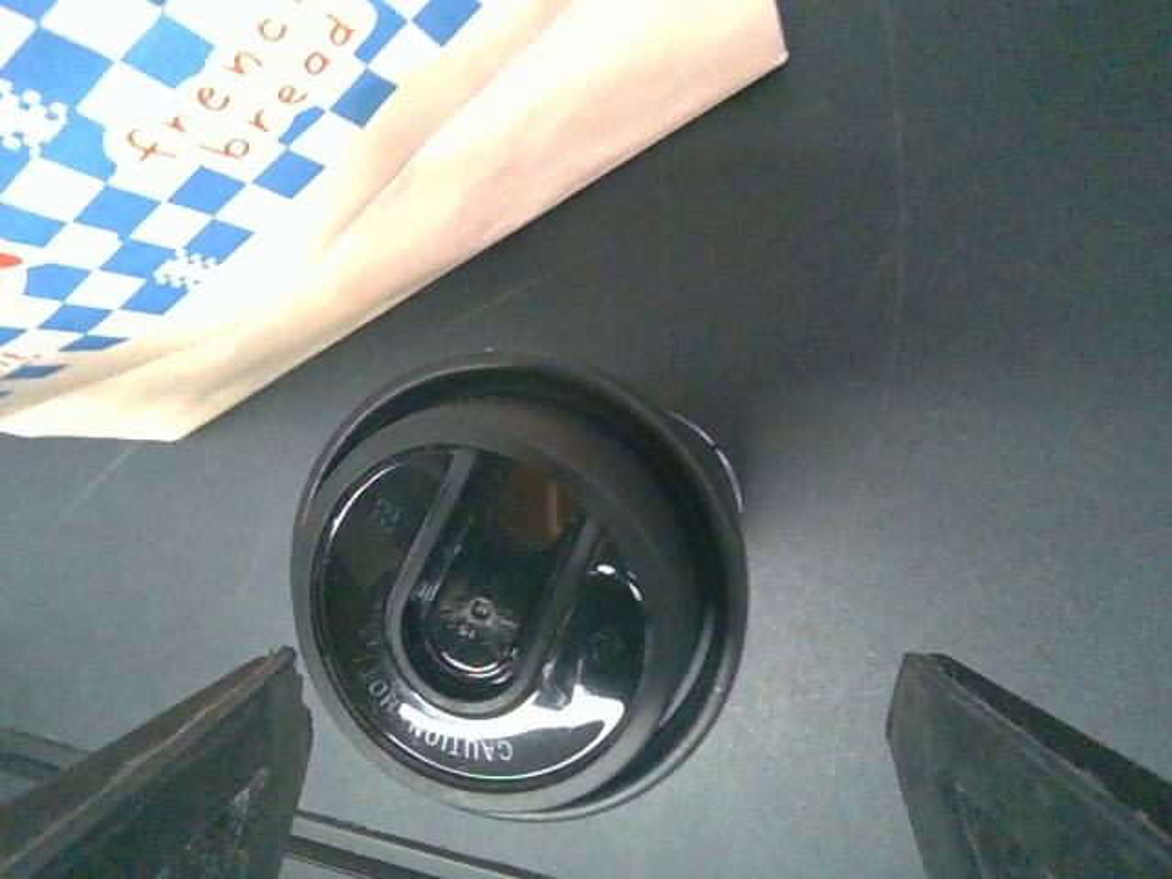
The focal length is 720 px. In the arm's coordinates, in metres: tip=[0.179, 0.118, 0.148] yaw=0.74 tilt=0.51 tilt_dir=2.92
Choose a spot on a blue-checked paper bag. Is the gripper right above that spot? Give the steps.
Blue-checked paper bag: at (238, 174)
Going straight down, the gripper lands at: (635, 646)
Error right in the image ≈ -0.085 m
Error up in the image ≈ 0.085 m
Image right, in the arm's axes = (cos(yaw), sin(yaw)) = (cos(0.74), sin(0.74)) = (0.738, 0.674)
Image up, in the arm's axes = (-sin(yaw), cos(yaw)) = (-0.674, 0.738)
Move = error right × image right + error up × image up = -0.085 × (0.738, 0.674) + 0.085 × (-0.674, 0.738) = (-0.120, 0.005) m
Goal = tip + move = (0.179, 0.118) + (-0.120, 0.005) = (0.059, 0.123) m
Distance to move = √((-0.120)² + 0.005²) = 0.120 m
Lined up (within 0.02 m)? 0.120 ≥ 0.02, so no
